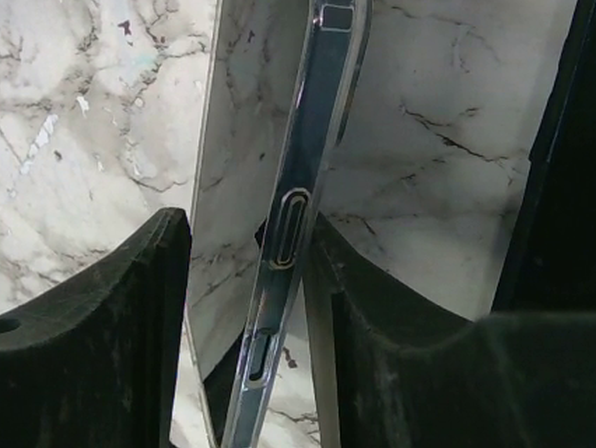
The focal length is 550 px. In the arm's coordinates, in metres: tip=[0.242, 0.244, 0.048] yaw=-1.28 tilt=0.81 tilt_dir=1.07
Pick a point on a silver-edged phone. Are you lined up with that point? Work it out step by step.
Silver-edged phone: pixel (294, 109)
Spot straight below the gripper: (308, 184)
Gap right in the image ~ 0.032 m (measured in the arm's xy plane; from this camera angle, the point appears left of the landing spot)
Gap up in the image ~ 0.041 m
Image right, in the arm's axes = (cos(yaw), sin(yaw)) = (cos(-1.28), sin(-1.28)) = (0.287, -0.958)
Image up, in the arm's axes = (-sin(yaw), cos(yaw)) = (0.958, 0.287)
Move = gap right * image right + gap up * image up = 0.032 * (0.287, -0.958) + 0.041 * (0.958, 0.287) = (0.048, -0.019) m
Target = tip + move = (0.242, 0.244) + (0.048, -0.019) = (0.290, 0.225) m
Length of the move = sqrt(0.048**2 + (-0.019)**2) = 0.052 m
Lined up (within 0.02 m)? 0.052 >= 0.02, so no
